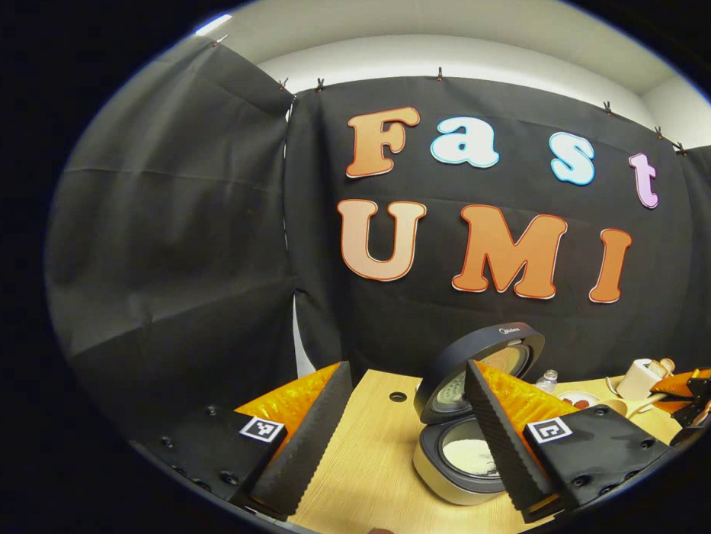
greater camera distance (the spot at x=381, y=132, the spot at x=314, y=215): spot at x=314, y=215
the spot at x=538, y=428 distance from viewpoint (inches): 2.0
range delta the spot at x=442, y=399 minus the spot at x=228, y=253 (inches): -15.3
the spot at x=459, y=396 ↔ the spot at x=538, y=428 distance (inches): 13.2
